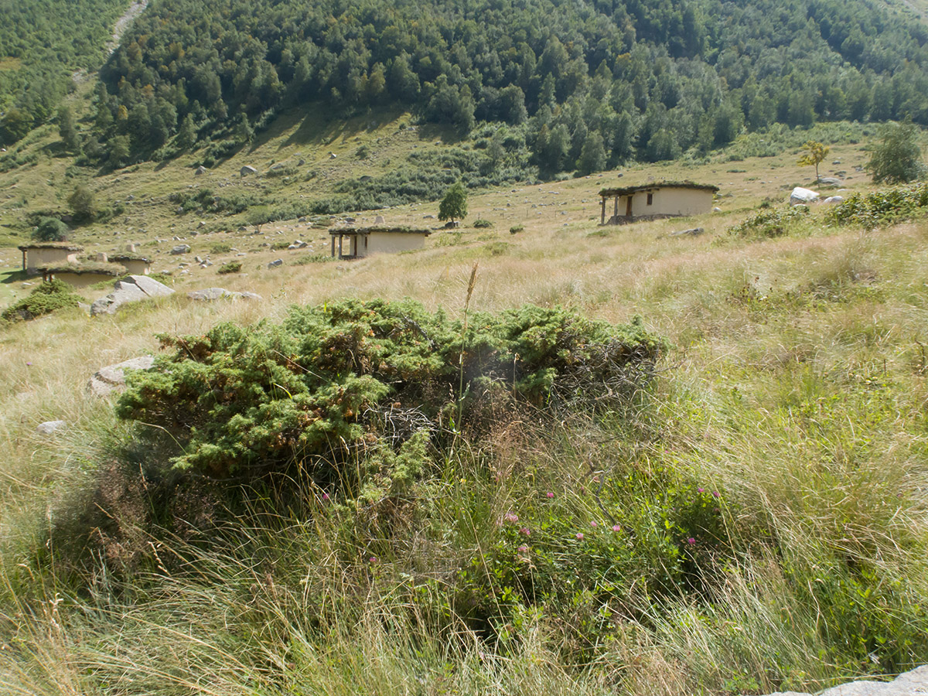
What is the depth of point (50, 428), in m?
3.689
